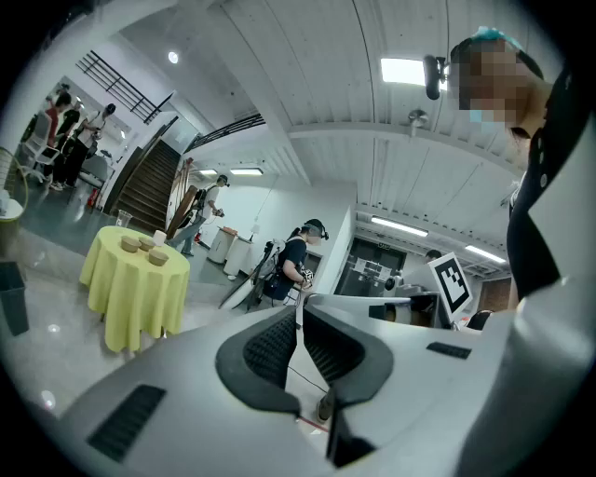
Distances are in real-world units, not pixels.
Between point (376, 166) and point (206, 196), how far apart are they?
9.818ft

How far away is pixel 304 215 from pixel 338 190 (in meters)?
0.832

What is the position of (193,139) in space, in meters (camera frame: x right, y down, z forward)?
(-5.135, -4.841, 5.090)

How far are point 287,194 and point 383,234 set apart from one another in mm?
2953

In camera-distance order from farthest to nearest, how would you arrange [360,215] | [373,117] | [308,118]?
[360,215] → [308,118] → [373,117]

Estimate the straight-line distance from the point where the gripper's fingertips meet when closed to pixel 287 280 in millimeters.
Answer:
1153

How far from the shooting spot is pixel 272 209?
3.121 m

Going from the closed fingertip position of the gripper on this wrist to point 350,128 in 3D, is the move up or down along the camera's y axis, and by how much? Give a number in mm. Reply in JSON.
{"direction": "up", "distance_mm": 1406}

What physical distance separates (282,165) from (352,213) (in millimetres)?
1912

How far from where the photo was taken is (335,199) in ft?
8.526

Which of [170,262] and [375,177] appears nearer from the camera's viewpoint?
[170,262]

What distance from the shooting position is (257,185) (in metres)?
3.581

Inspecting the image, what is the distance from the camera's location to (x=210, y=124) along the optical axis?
500.1 cm

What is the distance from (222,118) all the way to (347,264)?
829.3 centimetres

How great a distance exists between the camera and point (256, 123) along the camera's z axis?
269.7cm

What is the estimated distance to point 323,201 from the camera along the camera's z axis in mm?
2688

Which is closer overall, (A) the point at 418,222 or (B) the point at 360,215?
(A) the point at 418,222

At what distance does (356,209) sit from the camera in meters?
3.142

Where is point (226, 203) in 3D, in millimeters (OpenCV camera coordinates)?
(-2126, -1027, 3873)

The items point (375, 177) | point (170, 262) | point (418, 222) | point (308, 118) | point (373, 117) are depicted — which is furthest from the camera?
point (418, 222)

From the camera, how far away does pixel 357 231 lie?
14.315ft

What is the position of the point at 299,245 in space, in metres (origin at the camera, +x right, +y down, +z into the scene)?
(0.011, 0.067, 1.245)

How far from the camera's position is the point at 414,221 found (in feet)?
8.493

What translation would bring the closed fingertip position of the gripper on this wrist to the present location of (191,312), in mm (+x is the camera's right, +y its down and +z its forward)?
(-1222, 797, 1154)

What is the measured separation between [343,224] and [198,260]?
280.6 cm

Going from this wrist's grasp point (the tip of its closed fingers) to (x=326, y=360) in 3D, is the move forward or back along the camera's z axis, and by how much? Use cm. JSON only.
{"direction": "back", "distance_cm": 3.4}

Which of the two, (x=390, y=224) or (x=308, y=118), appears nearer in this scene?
(x=308, y=118)
